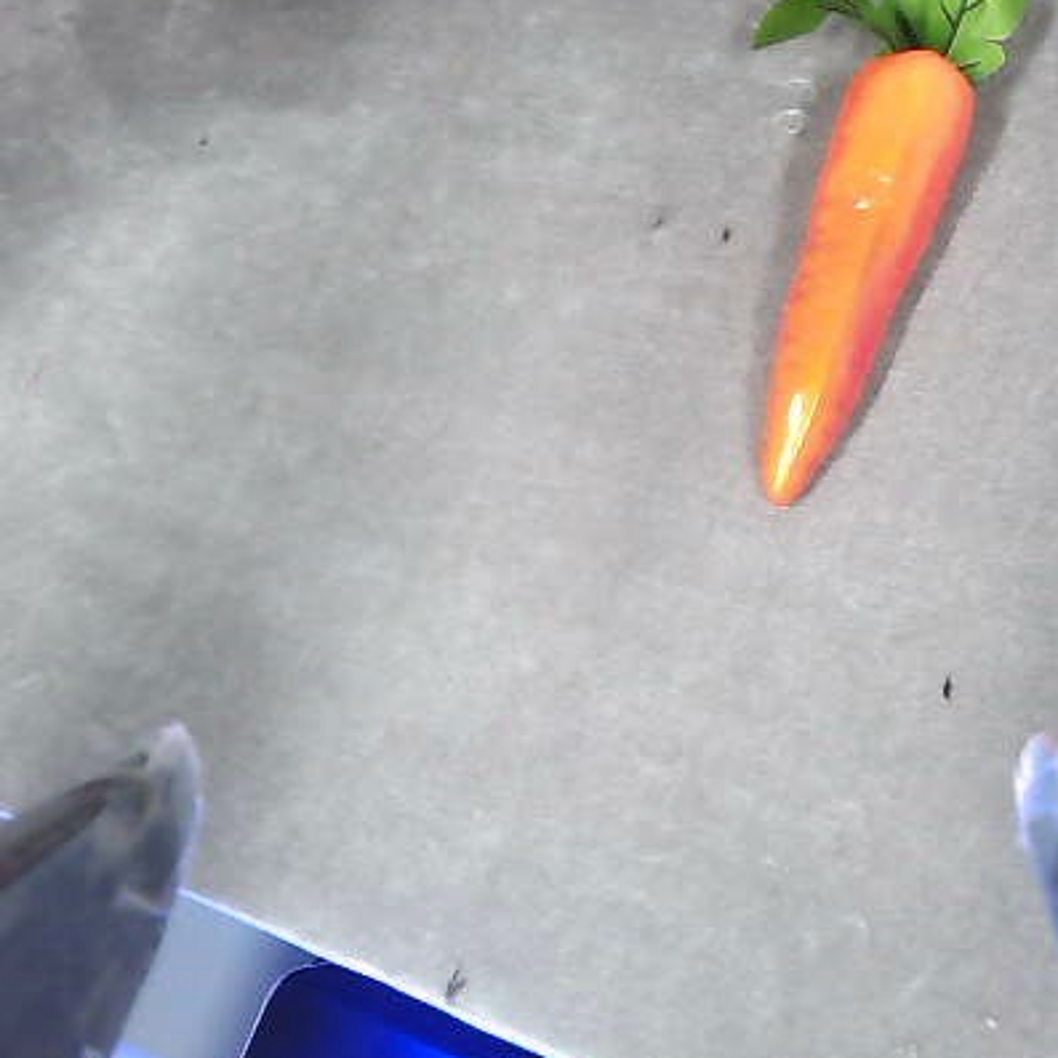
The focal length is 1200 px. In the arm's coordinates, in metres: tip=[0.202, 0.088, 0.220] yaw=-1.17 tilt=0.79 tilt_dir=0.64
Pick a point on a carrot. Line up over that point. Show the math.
Carrot: pixel (955, 3)
Where the gripper would land: (787, 927)
Offset right in the picture ≈ 0.066 m
Offset up in the picture ≈ 0.265 m
Picture right, in the arm's axes = (cos(yaw), sin(yaw)) = (cos(-1.17), sin(-1.17)) = (0.390, -0.921)
Picture up, in the arm's axes = (-sin(yaw), cos(yaw)) = (0.921, 0.390)
Move = offset right * picture right + offset up * picture up = 0.066 * (0.390, -0.921) + 0.265 * (0.921, 0.390) = (0.270, 0.043) m
Goal = tip + move = (0.202, 0.088) + (0.270, 0.043) = (0.472, 0.131) m
Length of the move = sqrt(0.270^2 + 0.043^2) = 0.273 m
Lined up already (within 0.02 m)? 0.273 >= 0.02, so no
